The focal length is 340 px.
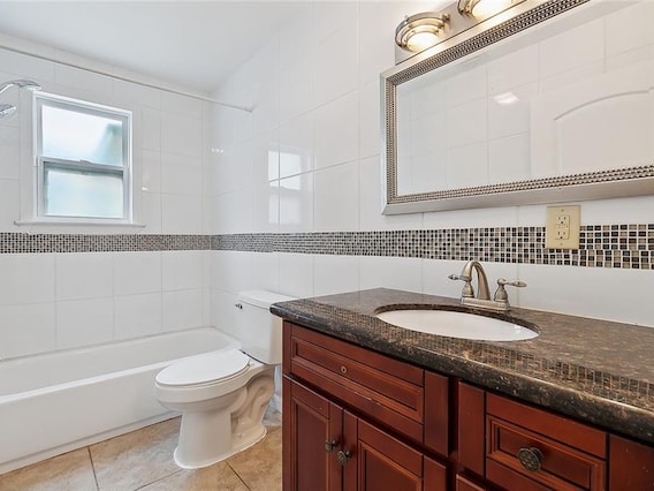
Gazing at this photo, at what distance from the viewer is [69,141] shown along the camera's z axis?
237 cm

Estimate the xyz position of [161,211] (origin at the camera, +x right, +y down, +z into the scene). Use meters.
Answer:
(-1.35, -0.28, 2.72)

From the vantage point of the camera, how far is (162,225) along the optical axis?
2726 millimetres

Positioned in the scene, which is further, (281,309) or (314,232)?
(314,232)

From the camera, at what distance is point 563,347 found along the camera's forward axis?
69cm

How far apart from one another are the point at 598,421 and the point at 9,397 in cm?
232

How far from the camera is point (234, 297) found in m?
2.62

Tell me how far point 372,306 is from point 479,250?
430 millimetres

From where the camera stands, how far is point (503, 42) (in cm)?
111

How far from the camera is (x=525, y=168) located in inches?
42.1

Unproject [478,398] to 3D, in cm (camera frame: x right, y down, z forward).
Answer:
(27, 28, 62)

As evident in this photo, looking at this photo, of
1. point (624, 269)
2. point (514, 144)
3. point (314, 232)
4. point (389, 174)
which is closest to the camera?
point (624, 269)

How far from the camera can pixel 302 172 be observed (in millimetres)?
1933

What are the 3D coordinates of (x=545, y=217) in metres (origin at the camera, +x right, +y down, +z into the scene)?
(0.66, -0.08, 1.04)

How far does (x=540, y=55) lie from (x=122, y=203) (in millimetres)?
2732

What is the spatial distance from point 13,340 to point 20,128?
4.49 feet

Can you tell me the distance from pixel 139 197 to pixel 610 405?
2883mm

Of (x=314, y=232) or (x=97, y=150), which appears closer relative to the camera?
(x=314, y=232)

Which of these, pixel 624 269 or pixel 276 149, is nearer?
pixel 624 269

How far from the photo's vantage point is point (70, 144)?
2.37 m

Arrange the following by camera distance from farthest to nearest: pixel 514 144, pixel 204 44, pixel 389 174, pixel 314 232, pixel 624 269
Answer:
pixel 204 44 > pixel 314 232 > pixel 389 174 > pixel 514 144 > pixel 624 269

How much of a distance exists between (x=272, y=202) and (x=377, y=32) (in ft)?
3.64

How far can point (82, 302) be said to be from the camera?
2.35 m
